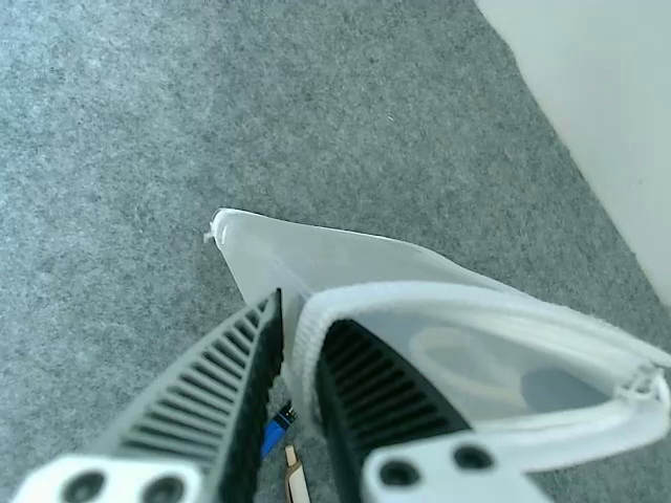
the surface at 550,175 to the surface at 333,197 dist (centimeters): 20.0
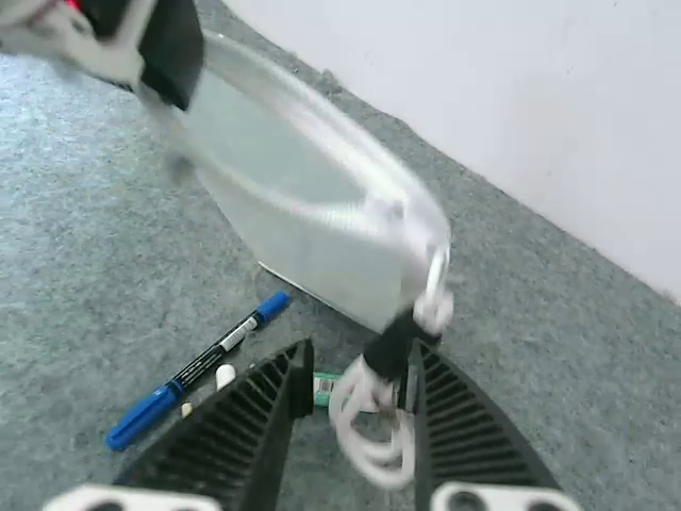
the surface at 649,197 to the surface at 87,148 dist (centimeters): 46.1
